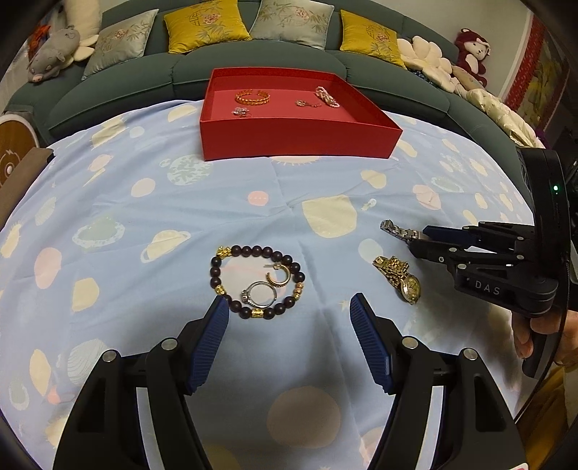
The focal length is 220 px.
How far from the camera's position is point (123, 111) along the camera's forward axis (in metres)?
0.589

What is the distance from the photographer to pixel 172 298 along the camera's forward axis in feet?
0.449

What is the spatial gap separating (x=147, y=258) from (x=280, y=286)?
107mm

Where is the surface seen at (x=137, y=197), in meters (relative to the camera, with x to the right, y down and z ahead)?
(-0.151, -0.045, 0.181)

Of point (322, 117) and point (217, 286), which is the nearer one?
point (217, 286)

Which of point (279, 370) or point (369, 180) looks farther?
point (369, 180)

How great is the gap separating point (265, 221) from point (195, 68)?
2.648 feet

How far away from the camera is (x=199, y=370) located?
0.071 meters

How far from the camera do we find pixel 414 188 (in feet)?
0.801

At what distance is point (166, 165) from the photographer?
209 mm

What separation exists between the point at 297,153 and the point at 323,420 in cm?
24.9

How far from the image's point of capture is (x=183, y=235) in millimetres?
166

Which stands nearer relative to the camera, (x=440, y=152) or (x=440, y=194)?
(x=440, y=194)

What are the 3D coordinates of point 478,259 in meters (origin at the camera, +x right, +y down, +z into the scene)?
(0.136, 0.012, 0.119)

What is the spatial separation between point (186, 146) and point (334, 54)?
3.357ft

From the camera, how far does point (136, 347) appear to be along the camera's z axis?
11.2cm

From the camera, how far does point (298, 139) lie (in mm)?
220
